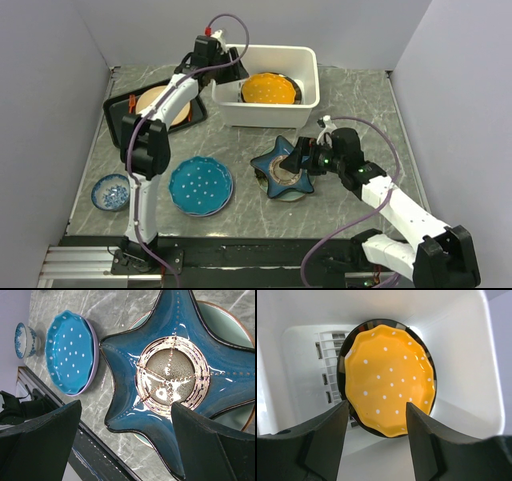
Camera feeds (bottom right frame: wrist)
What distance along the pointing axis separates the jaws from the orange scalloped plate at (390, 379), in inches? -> about 4.3 inches
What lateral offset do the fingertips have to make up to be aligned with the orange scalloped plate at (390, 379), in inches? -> 0.7 inches right
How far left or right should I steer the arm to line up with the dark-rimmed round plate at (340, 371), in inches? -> 2.4 inches left
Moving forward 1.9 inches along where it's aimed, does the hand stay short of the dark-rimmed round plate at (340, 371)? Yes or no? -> yes
